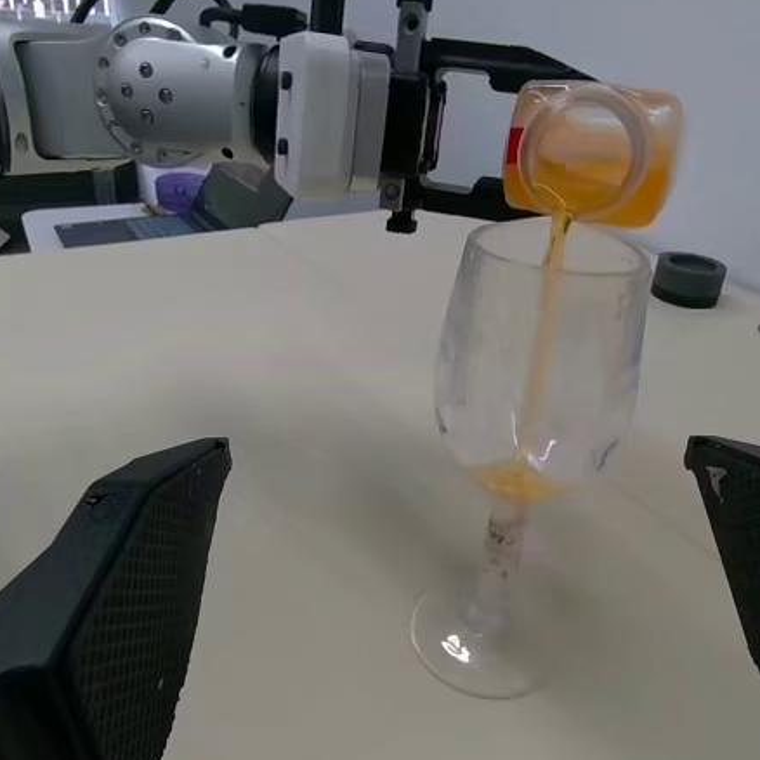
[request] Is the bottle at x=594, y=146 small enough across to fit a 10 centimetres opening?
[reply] Yes
